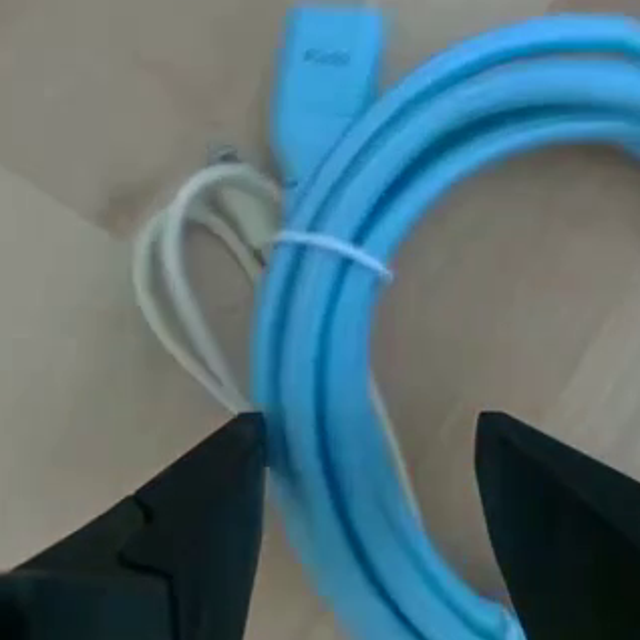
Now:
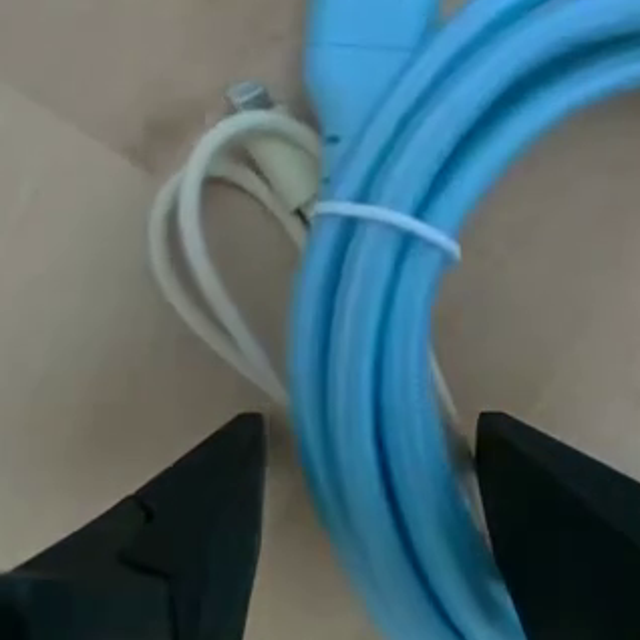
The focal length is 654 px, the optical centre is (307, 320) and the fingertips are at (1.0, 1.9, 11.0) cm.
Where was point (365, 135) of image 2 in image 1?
[317, 178]
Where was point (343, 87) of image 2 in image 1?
[300, 144]
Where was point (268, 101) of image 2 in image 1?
[237, 159]
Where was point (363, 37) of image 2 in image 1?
[316, 104]
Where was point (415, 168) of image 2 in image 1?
[357, 202]
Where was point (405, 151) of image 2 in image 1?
[349, 189]
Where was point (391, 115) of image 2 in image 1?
[340, 161]
